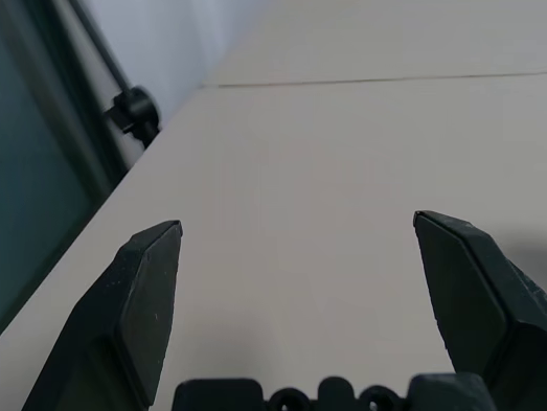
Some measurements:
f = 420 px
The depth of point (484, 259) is 9.2 centimetres.
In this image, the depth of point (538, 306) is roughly 7.8 centimetres.
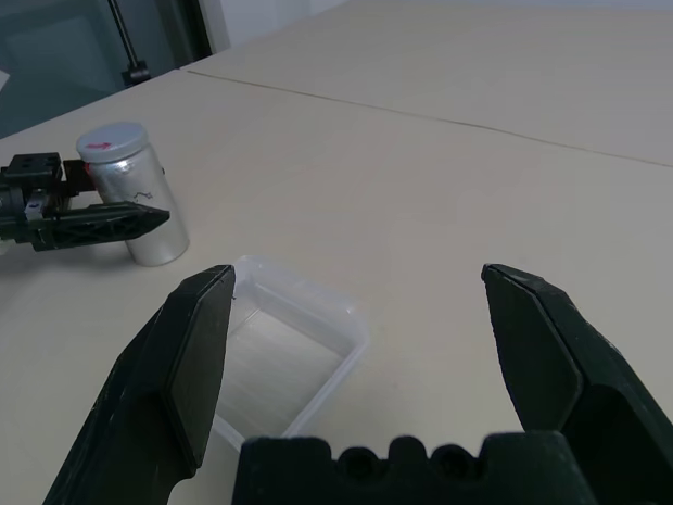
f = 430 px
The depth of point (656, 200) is 39.7 centimetres.
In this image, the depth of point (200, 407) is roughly 9.2 centimetres.
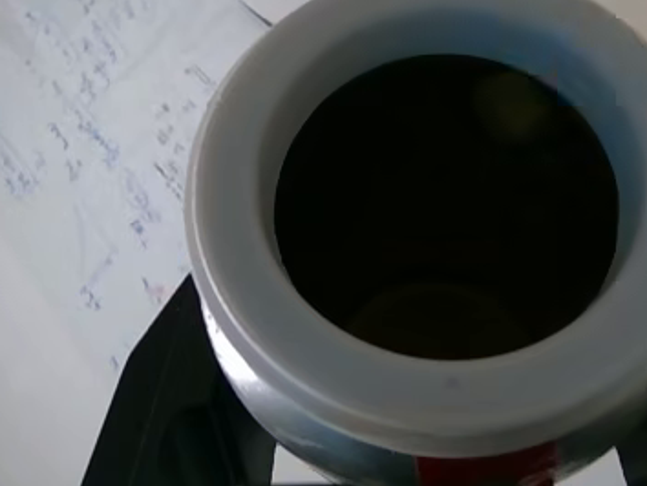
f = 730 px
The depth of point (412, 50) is 8.6 centimetres.
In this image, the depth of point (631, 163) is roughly 7.6 centimetres.
